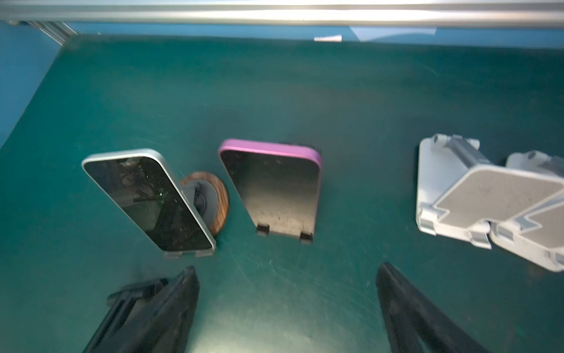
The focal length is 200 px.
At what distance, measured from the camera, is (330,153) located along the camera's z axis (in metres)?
0.28

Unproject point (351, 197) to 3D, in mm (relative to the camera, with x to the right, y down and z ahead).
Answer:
(93, 34, 262)

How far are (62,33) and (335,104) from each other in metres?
0.60

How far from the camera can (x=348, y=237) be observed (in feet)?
0.81

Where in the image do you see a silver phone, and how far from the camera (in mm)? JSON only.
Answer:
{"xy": [146, 198], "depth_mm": 197}

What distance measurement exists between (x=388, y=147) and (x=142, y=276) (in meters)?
0.38

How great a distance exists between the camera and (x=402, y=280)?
0.08 m

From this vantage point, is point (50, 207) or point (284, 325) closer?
point (284, 325)

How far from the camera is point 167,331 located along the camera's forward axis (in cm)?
7.7

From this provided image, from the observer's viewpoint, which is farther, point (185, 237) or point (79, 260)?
point (79, 260)

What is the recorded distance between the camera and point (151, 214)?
8.35 inches

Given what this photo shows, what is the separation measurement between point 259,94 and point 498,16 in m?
0.34

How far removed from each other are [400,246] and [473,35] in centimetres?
31.6

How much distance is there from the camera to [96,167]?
16.9 centimetres

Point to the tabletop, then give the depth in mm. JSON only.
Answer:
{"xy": [336, 91], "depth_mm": 313}

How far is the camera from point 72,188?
0.33m

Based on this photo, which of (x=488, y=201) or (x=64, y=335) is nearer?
(x=488, y=201)

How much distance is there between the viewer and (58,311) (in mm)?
269

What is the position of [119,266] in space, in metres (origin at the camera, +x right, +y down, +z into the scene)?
(-0.228, 0.127, 0.278)

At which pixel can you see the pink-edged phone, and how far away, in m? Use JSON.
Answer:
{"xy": [271, 189], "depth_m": 0.161}
